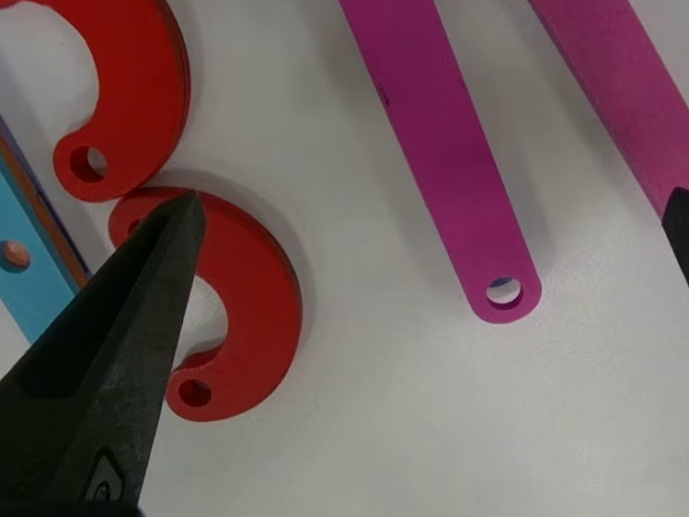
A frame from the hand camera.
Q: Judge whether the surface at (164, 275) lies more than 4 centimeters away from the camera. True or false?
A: True
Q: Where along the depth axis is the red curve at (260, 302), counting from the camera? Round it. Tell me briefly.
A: 17 centimeters or so.
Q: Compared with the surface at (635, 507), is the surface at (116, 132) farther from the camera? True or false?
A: False
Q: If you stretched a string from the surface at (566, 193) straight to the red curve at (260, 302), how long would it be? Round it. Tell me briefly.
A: Somewhere around 9 centimeters.
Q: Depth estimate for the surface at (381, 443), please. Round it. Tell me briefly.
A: I'd say 19 centimeters.
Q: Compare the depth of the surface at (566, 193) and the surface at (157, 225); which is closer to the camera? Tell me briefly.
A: The surface at (157, 225).
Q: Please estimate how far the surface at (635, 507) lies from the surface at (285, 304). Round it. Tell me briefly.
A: Around 14 centimeters, point to point.
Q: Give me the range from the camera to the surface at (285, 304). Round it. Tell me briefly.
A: 17 centimeters from the camera.
